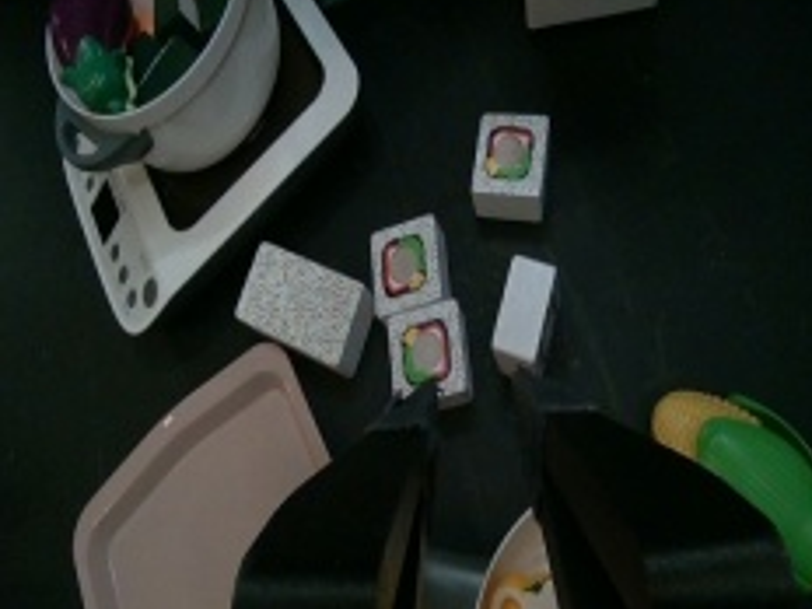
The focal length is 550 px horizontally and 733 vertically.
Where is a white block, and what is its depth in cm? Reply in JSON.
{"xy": [320, 313], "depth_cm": 29.3}
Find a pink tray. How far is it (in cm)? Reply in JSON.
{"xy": [159, 547], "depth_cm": 30.2}
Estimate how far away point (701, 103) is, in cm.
29.6
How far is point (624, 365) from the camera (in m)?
0.27
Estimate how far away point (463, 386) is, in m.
0.27
